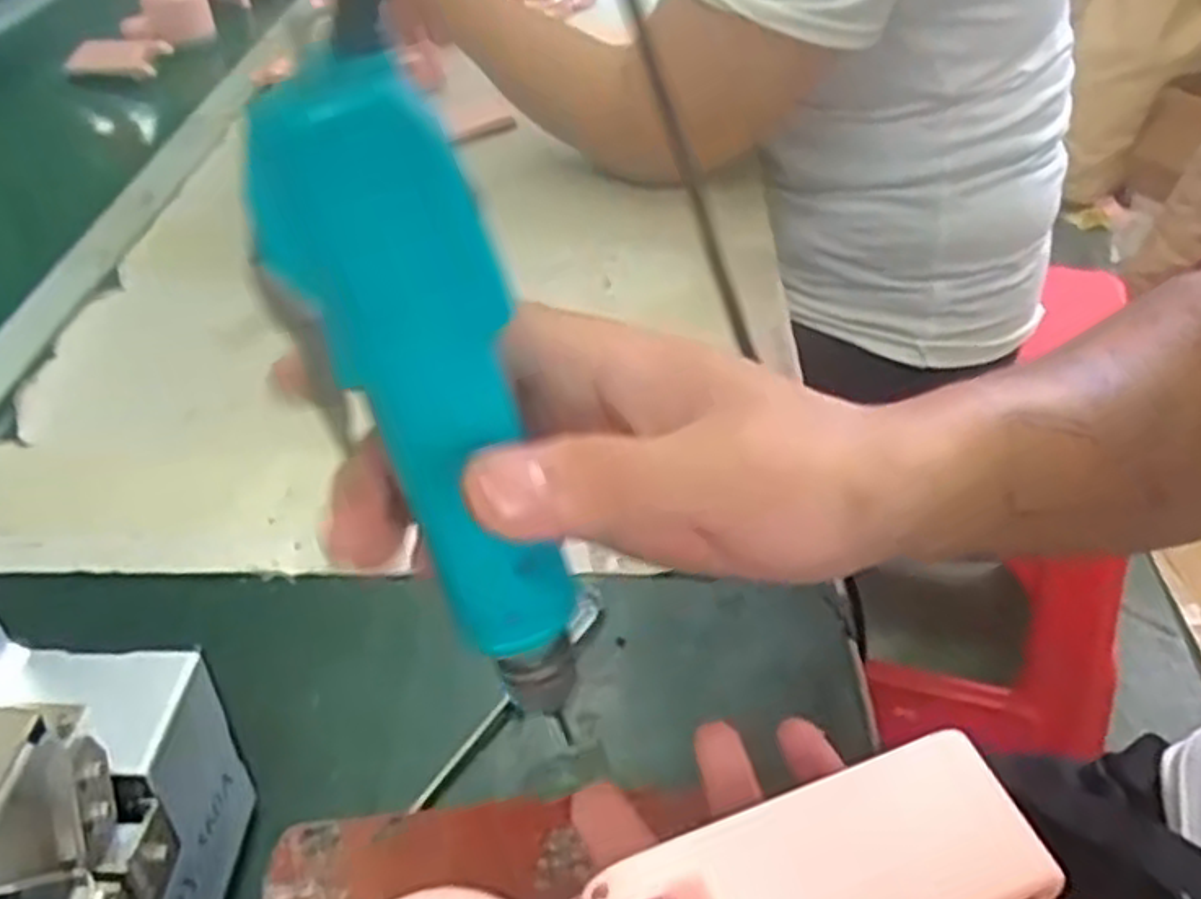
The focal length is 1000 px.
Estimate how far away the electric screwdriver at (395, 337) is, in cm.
23.9
